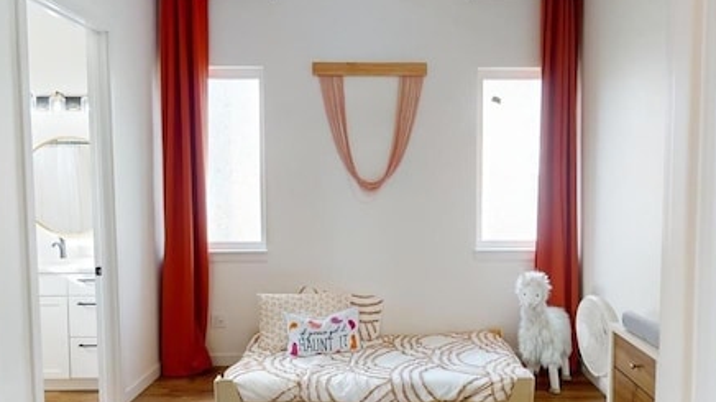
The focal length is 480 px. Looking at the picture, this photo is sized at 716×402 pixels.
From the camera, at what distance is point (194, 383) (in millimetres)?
3474

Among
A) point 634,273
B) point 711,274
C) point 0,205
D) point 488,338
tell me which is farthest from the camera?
point 488,338

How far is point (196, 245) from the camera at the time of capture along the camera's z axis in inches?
142

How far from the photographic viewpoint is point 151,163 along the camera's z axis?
11.7 feet

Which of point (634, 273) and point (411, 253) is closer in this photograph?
point (634, 273)

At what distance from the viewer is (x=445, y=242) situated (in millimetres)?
3625

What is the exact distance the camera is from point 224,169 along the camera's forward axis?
378 centimetres

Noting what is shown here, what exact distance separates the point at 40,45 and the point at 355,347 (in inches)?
126

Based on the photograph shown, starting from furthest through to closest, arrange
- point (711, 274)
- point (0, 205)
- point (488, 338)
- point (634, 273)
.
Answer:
point (488, 338), point (634, 273), point (0, 205), point (711, 274)

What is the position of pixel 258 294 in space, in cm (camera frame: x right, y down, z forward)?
(-72, 70, 361)

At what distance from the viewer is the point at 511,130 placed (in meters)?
3.63

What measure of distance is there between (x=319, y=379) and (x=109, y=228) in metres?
1.57

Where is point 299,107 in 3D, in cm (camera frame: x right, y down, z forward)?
(-43, -70, 366)

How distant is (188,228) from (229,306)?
26.6 inches

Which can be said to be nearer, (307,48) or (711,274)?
(711,274)

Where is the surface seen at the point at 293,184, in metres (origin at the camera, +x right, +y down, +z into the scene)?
(-0.48, -0.12, 3.69)

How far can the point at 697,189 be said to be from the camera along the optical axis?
18.3 inches

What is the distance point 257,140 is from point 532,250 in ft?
7.49

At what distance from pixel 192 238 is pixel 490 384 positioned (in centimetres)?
228

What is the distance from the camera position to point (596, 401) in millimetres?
2955

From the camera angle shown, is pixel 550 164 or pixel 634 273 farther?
pixel 550 164

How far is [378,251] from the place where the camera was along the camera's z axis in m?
3.67

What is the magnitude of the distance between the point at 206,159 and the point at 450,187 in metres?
1.82
